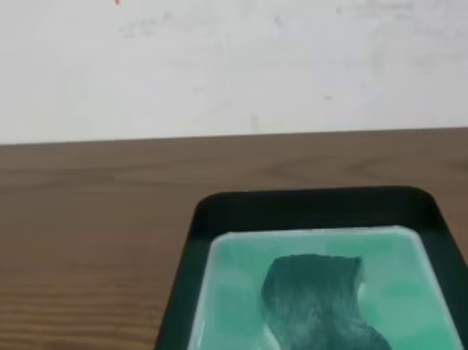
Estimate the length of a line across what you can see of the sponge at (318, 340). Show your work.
True size ~ 6.9 cm
Edges: (276, 340), (385, 340)
Apparent size = 385 - 276 = 109 px
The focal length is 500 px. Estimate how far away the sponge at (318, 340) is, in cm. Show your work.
Depth = focal length * true size / apparent size = 500 * 6.9 / 109 = 31.7 cm
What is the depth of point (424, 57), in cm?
54.5
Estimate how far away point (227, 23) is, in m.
0.533
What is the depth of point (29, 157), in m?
0.599
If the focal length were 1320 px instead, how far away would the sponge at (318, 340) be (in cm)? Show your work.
Depth = focal length * true size / apparent size = 1320 * 6.9 / 109 = 83.6 cm
